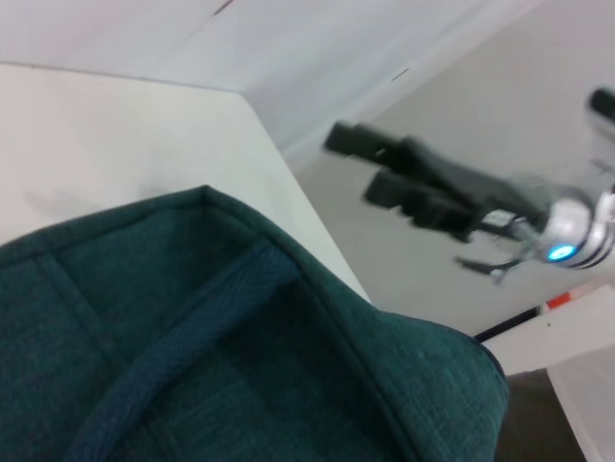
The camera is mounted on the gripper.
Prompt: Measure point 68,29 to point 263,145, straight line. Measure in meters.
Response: 0.364 meters.

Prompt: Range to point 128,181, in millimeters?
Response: 508 millimeters.

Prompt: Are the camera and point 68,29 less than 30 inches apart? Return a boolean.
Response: True

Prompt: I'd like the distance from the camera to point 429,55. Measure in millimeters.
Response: 1242 millimeters.

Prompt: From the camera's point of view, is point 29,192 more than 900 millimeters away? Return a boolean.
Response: False

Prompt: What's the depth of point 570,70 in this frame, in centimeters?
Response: 143.0 centimeters.

